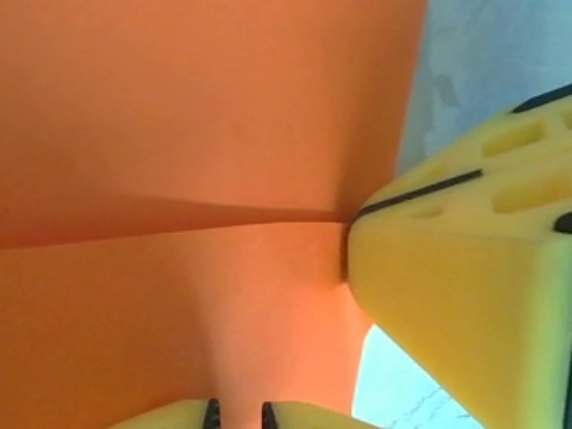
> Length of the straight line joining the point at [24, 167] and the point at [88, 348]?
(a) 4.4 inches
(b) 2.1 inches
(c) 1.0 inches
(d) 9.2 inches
c
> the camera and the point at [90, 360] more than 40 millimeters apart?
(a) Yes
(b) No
a
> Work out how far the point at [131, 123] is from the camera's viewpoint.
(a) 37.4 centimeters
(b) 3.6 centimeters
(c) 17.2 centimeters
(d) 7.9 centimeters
d
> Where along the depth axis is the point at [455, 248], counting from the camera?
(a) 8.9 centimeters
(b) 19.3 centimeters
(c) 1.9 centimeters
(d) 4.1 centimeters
a
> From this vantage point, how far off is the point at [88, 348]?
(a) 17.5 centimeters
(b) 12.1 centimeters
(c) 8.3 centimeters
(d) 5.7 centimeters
c
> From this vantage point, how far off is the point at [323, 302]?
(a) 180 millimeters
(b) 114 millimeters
b
